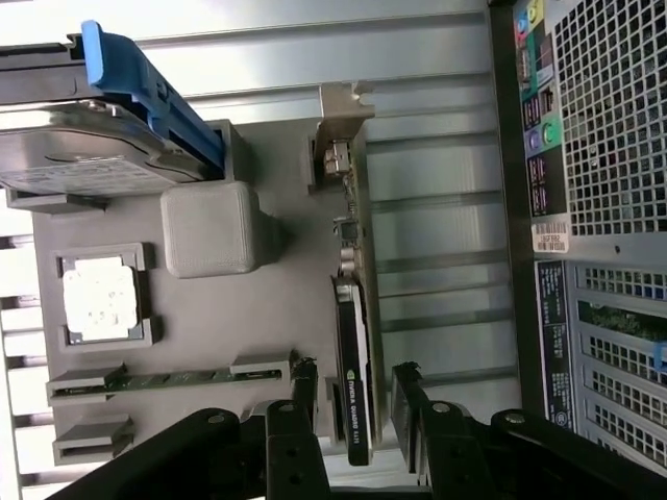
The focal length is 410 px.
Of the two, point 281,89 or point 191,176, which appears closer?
point 191,176

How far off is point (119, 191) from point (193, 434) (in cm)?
18.2

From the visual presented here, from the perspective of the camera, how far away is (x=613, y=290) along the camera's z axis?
21.7 centimetres

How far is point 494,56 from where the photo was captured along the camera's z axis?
253 mm

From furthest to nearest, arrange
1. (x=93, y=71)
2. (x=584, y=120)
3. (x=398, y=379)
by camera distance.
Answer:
(x=584, y=120)
(x=398, y=379)
(x=93, y=71)

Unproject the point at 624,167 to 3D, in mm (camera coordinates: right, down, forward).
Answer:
(128, -38, 177)

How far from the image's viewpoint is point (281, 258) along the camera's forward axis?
0.266 metres

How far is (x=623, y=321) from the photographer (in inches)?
8.27

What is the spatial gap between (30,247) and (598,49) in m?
0.343

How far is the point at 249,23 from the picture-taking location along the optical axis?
267 millimetres

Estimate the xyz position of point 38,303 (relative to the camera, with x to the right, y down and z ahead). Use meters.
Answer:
(-0.196, 0.032, 0.270)

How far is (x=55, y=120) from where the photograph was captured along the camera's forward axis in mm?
119

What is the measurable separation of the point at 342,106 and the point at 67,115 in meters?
0.086

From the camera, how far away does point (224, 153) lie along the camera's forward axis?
225 mm

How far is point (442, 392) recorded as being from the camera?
27.3 centimetres

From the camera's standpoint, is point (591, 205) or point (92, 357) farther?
point (92, 357)

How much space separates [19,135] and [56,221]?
15.7 centimetres

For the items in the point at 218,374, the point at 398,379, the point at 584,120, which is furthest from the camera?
the point at 218,374

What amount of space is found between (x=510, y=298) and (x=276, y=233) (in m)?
0.159

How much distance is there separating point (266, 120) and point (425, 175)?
0.111 m

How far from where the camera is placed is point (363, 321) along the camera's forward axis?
0.625 ft

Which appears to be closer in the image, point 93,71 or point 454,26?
point 93,71

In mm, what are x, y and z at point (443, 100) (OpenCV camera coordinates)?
(73, -101, 268)
